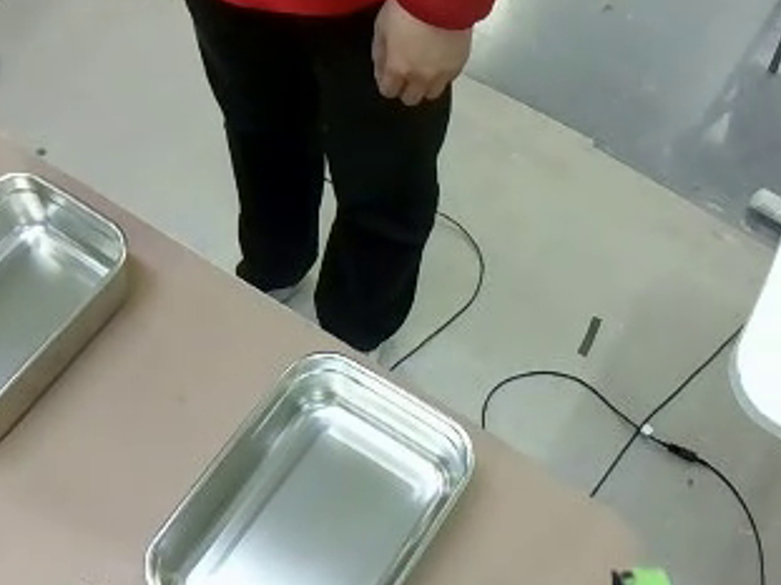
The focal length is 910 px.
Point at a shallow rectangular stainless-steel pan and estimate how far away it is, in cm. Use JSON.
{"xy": [302, 528], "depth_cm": 55.6}
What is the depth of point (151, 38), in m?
2.020
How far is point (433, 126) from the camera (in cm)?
106.0
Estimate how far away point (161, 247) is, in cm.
64.9
